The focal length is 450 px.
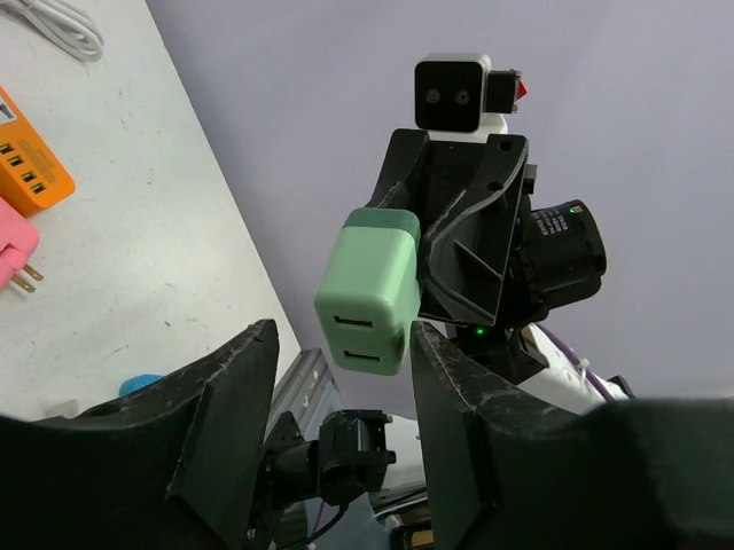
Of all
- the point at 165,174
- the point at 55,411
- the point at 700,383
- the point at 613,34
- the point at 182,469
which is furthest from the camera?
the point at 700,383

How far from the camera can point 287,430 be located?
592 millimetres

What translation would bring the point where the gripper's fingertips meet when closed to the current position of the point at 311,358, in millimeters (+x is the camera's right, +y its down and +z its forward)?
(-74, 117, 616)

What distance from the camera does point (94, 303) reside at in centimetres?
37.6

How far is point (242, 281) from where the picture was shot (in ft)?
2.080

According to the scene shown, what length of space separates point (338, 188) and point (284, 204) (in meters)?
0.093

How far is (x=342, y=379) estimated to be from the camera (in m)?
0.817

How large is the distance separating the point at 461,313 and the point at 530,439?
16.0 cm

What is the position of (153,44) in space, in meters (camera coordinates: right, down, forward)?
(-0.284, -0.326, 0.617)

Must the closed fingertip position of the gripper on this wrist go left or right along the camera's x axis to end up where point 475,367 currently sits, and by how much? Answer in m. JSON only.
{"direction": "right", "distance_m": 0.031}

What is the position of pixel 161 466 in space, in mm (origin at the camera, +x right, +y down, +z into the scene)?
(-28, 27, 64)

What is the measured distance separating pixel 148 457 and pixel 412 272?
0.349 ft

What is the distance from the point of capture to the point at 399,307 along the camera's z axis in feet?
0.458

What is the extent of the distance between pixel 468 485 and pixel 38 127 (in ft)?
1.504

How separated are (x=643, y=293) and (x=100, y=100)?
783mm

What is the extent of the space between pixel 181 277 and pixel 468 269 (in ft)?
1.269

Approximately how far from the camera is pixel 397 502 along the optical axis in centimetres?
81.8

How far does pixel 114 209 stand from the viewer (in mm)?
437

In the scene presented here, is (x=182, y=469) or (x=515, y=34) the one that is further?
(x=515, y=34)

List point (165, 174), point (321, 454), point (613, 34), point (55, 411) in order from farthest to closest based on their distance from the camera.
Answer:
point (613, 34)
point (165, 174)
point (321, 454)
point (55, 411)

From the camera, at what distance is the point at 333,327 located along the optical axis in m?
0.143

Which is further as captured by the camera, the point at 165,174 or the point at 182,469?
the point at 165,174

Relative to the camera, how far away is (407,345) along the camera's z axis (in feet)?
0.503

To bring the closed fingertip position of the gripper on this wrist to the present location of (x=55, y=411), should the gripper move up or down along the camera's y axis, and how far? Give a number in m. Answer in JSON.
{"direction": "down", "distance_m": 0.075}

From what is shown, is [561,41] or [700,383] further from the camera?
[700,383]

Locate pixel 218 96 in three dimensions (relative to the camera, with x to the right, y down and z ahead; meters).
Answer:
(-0.222, -0.289, 0.710)

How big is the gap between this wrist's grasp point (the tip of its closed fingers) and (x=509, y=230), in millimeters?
119
